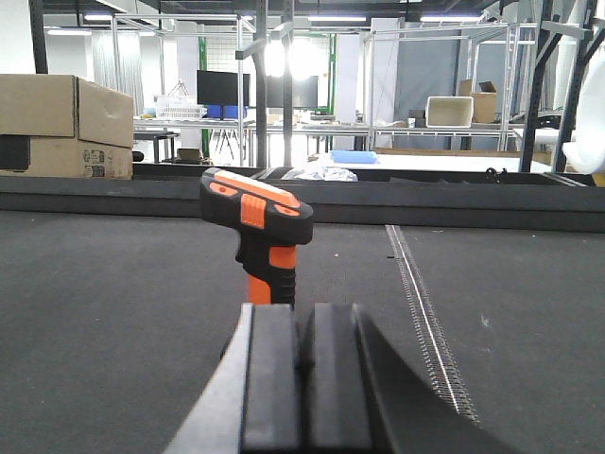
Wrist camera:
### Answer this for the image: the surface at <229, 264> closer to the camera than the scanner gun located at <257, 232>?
no

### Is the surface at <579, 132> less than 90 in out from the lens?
yes

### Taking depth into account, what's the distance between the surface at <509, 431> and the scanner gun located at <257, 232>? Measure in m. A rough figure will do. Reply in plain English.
distance from the surface at <509, 431> to the scanner gun located at <257, 232> is roughly 0.25 m

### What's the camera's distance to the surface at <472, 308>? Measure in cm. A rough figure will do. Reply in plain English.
The depth of the surface at <472, 308> is 58 cm.

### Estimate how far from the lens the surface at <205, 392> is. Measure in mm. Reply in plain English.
The surface at <205, 392> has a depth from the camera of 87 mm.

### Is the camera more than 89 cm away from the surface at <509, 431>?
no

